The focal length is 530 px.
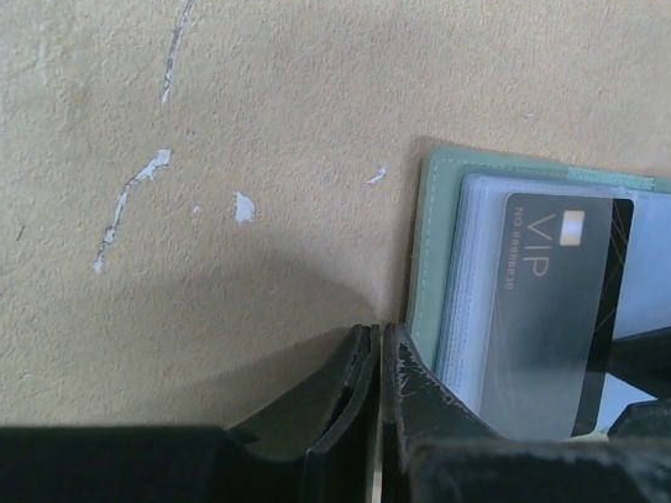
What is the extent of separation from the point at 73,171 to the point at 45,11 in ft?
0.100

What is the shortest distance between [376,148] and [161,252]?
0.059 m

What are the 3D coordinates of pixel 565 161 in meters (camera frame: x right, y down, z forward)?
(0.077, -0.030, 0.170)

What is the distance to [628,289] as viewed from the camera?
179mm

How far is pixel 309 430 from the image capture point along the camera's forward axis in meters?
0.076

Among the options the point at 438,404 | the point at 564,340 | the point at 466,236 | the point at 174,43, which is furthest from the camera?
the point at 564,340

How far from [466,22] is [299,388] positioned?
110mm

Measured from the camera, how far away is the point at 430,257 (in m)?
0.150

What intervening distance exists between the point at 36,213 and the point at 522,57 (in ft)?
0.435

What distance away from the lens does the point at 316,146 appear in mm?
136

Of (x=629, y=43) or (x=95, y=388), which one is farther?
(x=629, y=43)

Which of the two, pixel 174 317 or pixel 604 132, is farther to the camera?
pixel 604 132

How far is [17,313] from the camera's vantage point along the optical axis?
119mm

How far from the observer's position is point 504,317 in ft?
0.511

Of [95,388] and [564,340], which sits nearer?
[95,388]

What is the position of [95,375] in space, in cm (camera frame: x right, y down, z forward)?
(-5.3, 2.8, 12.8)

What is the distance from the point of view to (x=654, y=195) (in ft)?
0.572

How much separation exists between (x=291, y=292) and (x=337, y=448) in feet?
0.244

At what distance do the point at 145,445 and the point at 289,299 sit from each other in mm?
108

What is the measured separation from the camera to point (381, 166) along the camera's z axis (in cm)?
14.4

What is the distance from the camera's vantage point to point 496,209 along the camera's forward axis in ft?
0.480

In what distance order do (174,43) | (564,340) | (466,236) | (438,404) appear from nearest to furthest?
(438,404)
(174,43)
(466,236)
(564,340)

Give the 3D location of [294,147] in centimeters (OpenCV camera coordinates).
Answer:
(-1.0, -2.6, 13.3)
